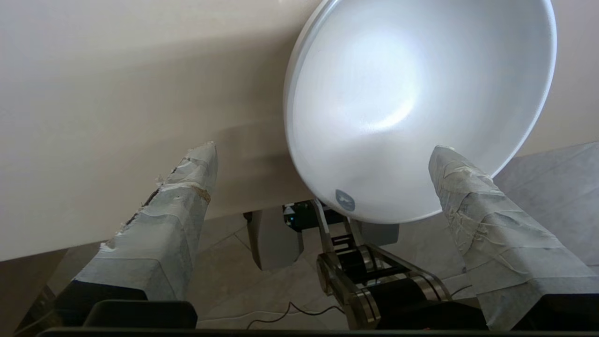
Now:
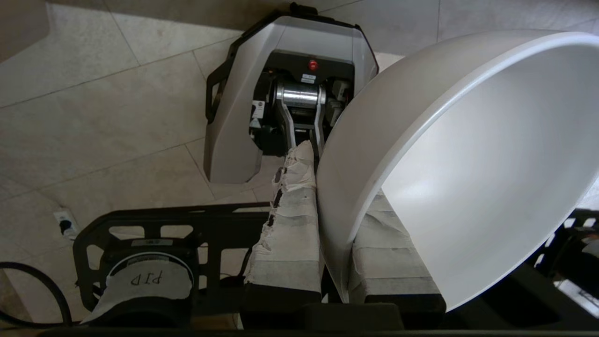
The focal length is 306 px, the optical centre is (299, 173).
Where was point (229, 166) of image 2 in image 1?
[275, 253]
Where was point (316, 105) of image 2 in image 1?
hidden
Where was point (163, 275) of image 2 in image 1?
out of view
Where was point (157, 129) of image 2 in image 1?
[207, 228]
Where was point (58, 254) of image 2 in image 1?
out of view
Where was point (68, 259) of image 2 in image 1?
out of view
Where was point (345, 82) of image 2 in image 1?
hidden
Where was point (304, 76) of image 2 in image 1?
hidden
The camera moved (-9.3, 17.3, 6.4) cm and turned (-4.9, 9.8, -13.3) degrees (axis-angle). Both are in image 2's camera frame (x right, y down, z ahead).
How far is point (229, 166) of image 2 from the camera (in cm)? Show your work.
Same point in image 1: (275, 253)
Lens distortion: small
Without the rotation = (275, 253) rotated by (4.9, -9.8, 13.3) degrees = (207, 214)
Disparity in y = 214 - 166 = 48 px
Pixels from centre = 214 - 173 = 41 px
Depth = (focal length · move down - pixels from centre · move ahead) / disparity = (306 · 17.3 - 41 · 6.4) / 48 = (5293.8 - 262.4) / 48 = 5031.4 / 48 = 104.8 cm
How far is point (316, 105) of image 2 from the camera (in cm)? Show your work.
Same point in image 1: hidden, so can't triangulate
Depth ≈ 101.5 cm
